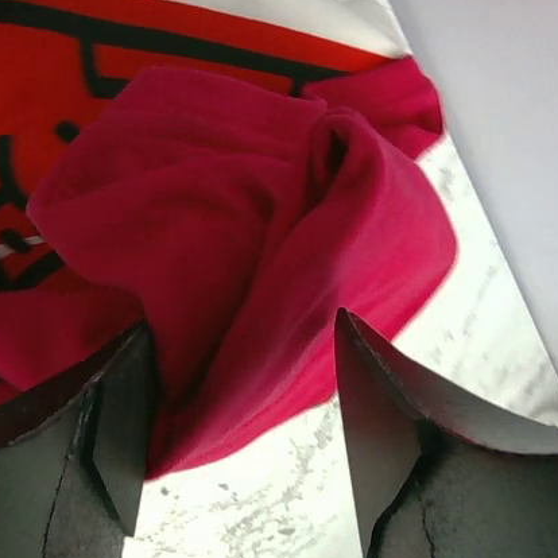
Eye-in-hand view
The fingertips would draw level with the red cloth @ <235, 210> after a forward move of 1.0 inches.
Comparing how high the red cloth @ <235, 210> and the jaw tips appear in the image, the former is higher.
